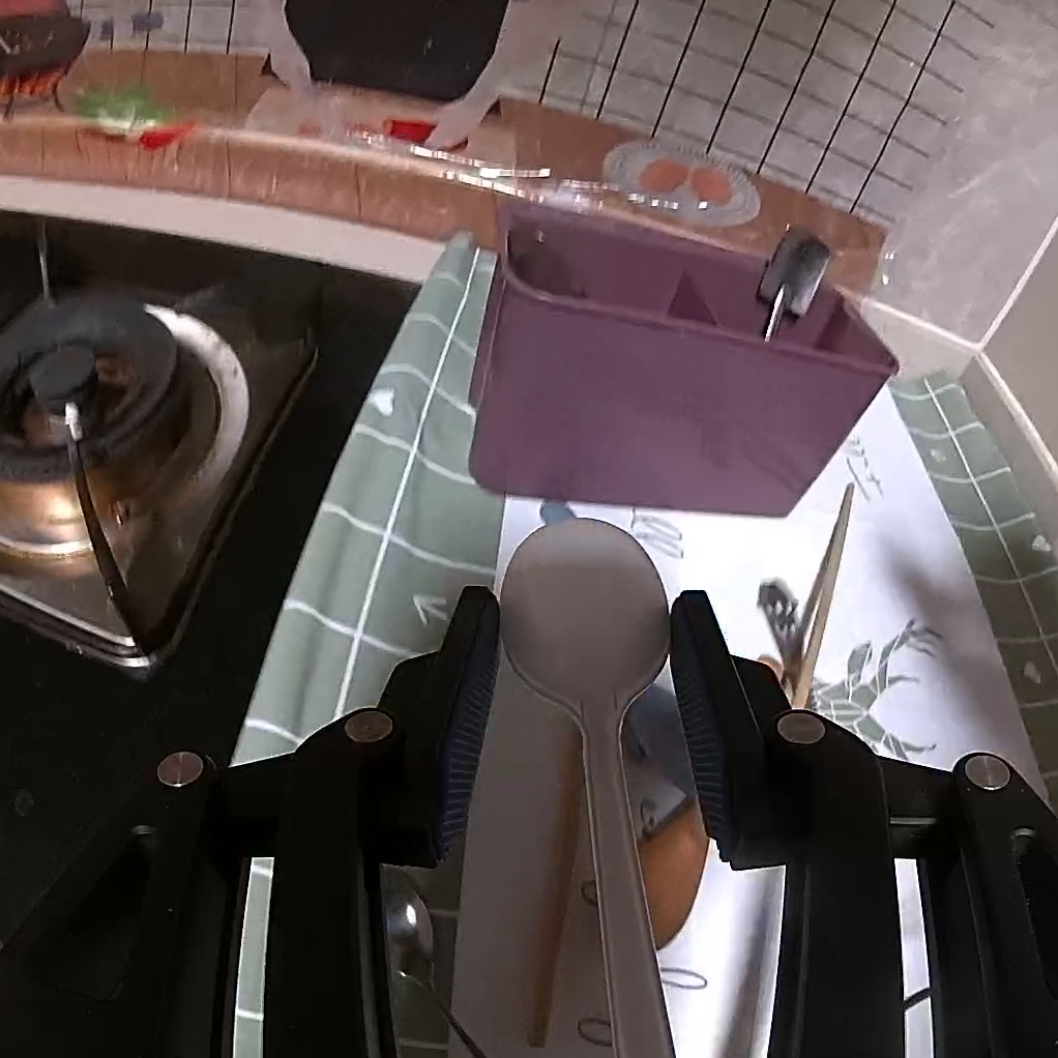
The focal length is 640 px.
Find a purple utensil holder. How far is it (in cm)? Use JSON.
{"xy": [639, 390], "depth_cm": 25.9}
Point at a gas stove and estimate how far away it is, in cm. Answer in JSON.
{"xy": [173, 395], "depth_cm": 23.5}
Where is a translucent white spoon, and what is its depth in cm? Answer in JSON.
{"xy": [581, 606], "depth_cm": 13.0}
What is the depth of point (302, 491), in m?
0.255
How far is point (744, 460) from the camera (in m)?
0.298
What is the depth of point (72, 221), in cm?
34.5
